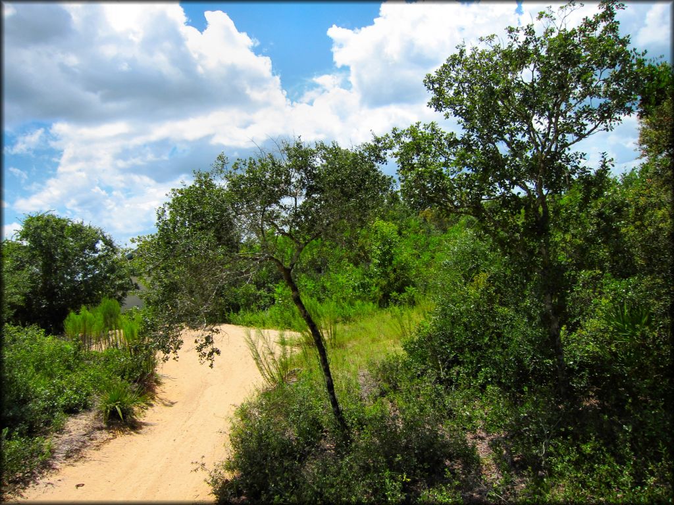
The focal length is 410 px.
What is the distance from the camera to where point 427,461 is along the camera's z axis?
16.6 feet

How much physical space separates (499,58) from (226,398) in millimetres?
7672

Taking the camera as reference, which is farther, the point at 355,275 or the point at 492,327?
the point at 355,275

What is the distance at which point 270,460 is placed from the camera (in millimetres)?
5059

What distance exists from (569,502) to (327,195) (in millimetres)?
4205

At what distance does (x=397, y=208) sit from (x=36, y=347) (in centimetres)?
751

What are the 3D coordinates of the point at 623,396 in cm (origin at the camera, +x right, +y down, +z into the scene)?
(361, 181, 522)

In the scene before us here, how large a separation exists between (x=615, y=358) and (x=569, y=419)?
3.65 ft

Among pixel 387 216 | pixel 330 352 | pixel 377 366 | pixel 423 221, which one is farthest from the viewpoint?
pixel 423 221

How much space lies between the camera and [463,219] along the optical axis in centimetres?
773

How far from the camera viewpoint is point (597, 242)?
5.25m

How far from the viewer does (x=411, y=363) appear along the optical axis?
6938mm

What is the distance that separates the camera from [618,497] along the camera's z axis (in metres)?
3.98

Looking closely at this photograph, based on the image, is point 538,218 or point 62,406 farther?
point 62,406

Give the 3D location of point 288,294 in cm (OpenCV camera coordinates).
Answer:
(-150, 130, 1288)

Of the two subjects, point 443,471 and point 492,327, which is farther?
point 492,327

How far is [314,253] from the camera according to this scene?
6125mm

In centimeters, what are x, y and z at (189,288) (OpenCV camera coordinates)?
(-165, 41, 462)

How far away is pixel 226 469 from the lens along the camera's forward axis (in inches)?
210

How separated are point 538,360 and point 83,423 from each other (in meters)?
7.16

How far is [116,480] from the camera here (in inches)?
221

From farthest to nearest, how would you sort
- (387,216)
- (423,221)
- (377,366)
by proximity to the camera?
(423,221) > (377,366) > (387,216)

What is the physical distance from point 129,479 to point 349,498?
3312 mm
